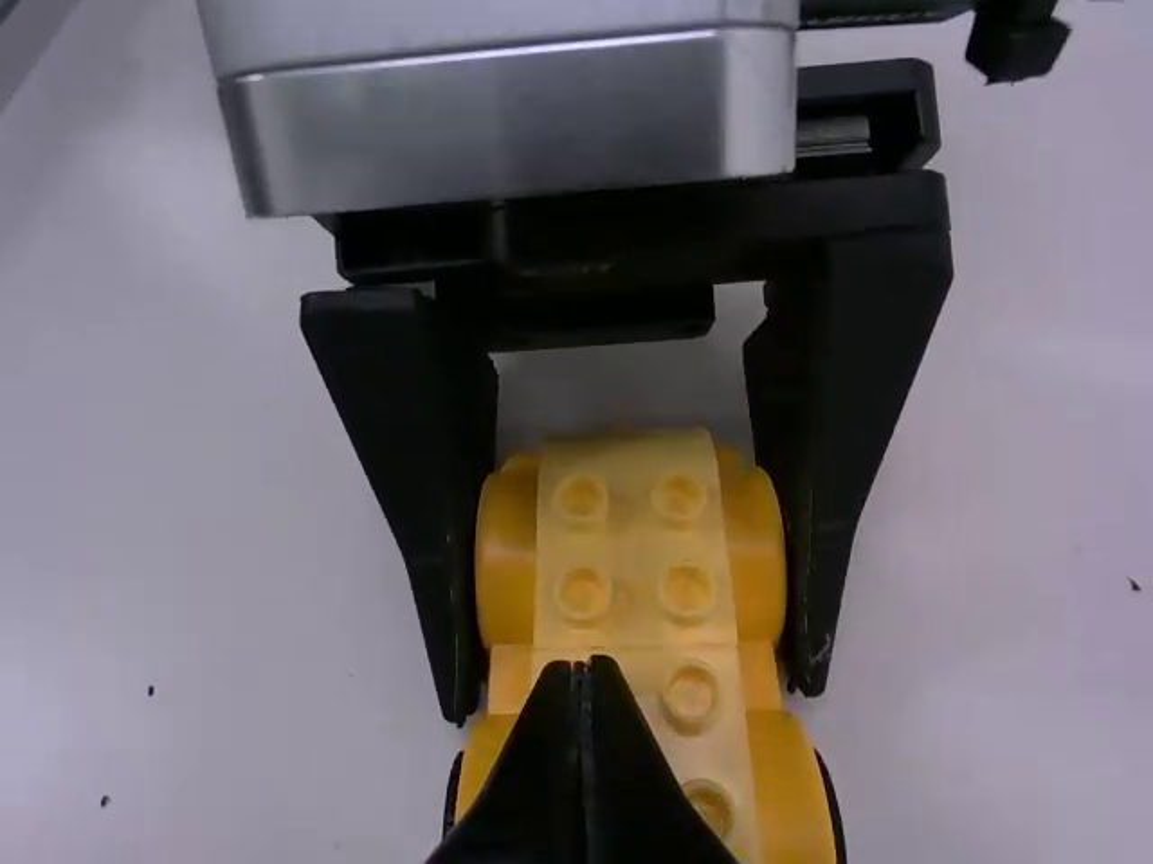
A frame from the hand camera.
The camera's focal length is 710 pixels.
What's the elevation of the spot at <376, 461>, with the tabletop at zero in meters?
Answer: 0.053 meters
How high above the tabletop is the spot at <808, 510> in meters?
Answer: 0.043 meters
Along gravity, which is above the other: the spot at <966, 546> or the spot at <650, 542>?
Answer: The spot at <650, 542>
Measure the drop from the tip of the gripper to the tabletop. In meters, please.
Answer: 0.047 meters
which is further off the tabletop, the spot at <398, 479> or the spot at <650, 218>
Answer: The spot at <650, 218>
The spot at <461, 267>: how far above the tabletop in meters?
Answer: 0.071 meters
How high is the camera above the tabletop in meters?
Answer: 0.146 meters
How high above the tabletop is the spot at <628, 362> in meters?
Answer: 0.000 meters
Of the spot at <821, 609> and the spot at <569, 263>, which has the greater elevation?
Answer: The spot at <569, 263>
